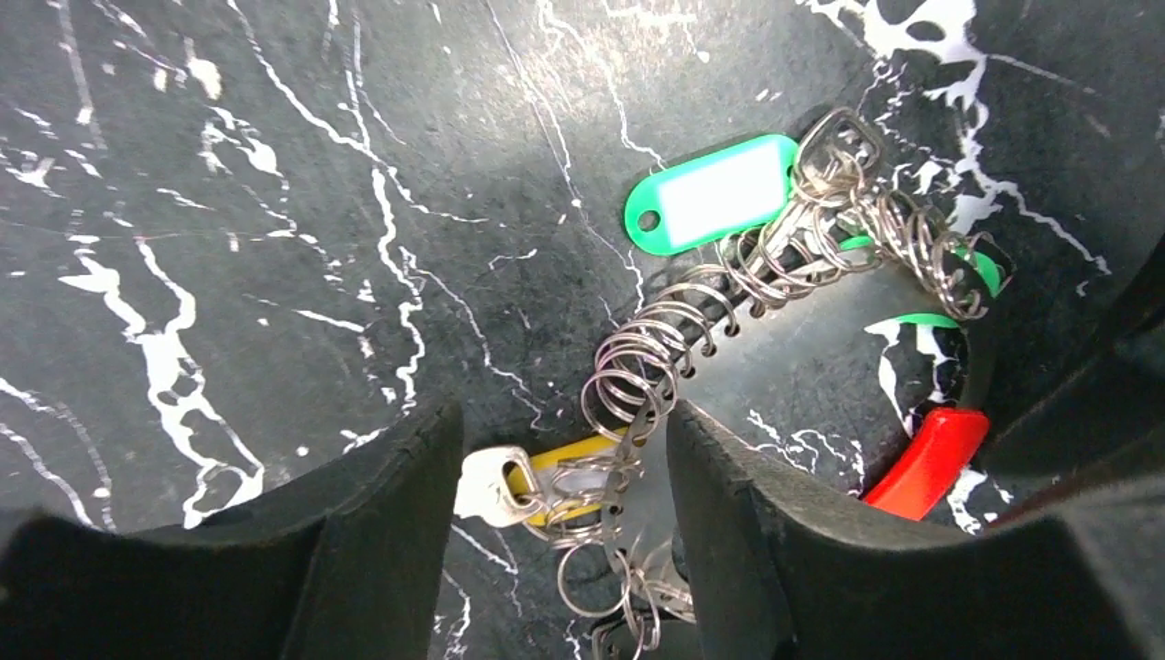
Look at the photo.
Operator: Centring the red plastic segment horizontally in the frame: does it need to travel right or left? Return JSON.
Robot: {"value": "left"}
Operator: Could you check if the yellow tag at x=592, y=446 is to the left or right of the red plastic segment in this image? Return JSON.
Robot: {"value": "left"}
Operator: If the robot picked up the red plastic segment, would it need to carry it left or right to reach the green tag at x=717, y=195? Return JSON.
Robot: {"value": "left"}
